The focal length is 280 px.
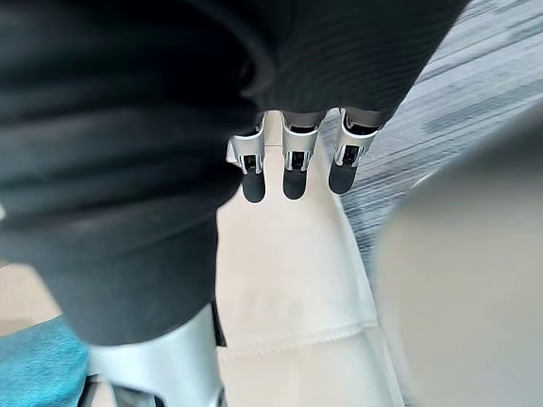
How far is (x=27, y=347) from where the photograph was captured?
0.956ft

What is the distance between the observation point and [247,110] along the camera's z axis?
0.222ft

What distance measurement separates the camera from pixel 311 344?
0.846 ft

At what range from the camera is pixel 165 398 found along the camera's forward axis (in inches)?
2.39

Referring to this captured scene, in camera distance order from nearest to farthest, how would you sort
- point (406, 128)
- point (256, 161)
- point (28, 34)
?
point (28, 34), point (256, 161), point (406, 128)

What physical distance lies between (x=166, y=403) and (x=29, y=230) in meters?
0.045

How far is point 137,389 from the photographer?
0.060 metres

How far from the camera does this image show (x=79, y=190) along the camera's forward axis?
0.164 ft

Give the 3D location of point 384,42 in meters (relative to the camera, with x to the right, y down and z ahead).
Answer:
(0.026, -0.037, 0.067)

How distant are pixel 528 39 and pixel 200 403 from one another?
2.507 feet

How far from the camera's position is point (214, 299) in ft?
0.227

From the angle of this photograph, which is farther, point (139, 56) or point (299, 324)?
point (299, 324)

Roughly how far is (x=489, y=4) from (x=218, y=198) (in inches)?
31.06

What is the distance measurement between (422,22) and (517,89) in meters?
0.636

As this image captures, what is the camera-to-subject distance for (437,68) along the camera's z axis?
1.926 feet

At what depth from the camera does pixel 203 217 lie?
61 millimetres

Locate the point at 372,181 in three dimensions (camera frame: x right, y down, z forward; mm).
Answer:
(212, -45, 598)

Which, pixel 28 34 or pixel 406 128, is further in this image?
pixel 406 128

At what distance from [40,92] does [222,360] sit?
0.819 ft

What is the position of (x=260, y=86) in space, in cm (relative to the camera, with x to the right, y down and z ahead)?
(-0.3, -2.8, 6.9)

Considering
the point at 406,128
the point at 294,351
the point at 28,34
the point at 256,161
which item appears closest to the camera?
the point at 28,34

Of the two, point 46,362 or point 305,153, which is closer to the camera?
point 305,153

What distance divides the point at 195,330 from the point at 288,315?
8.66 inches
